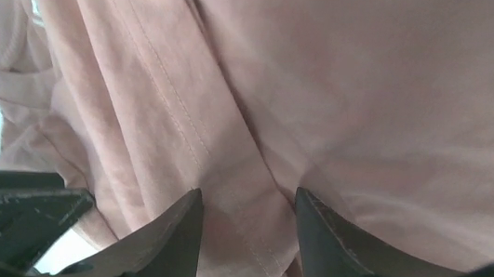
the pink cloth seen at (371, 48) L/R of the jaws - Right
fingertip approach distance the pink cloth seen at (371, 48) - 2 centimeters
